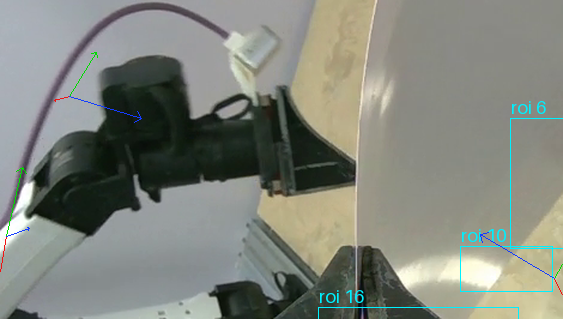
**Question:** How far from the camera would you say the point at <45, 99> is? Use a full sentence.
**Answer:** The picture puts the point at <45, 99> at a depth of 81.1 centimeters.

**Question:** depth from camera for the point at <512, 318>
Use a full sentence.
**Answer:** The camera sees the point at <512, 318> at a depth of 43.9 centimeters.

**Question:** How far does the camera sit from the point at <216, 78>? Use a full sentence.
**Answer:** The depth of the point at <216, 78> is 89.4 centimeters.

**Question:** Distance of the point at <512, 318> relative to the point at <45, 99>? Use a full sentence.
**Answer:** The point at <45, 99> and the point at <512, 318> sit about 69.6 centimeters from each other.

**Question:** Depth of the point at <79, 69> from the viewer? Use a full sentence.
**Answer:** Relative to the camera, the point at <79, 69> sits at a depth of 81.5 centimeters.

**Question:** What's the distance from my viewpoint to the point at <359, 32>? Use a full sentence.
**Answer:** Relative to the camera, the point at <359, 32> sits at a depth of 75.6 centimeters.

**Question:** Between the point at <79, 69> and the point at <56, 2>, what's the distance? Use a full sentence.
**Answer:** The point at <79, 69> and the point at <56, 2> sit about 9.3 centimeters from each other.

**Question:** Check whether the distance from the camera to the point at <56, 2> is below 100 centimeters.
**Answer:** yes

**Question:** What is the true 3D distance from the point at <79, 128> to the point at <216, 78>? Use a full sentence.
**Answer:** In the real scene, the point at <79, 128> and the point at <216, 78> are separated by 21.9 centimeters, point to point.

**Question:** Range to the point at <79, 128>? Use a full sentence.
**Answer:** The point at <79, 128> sits 83.6 centimeters from the camera.

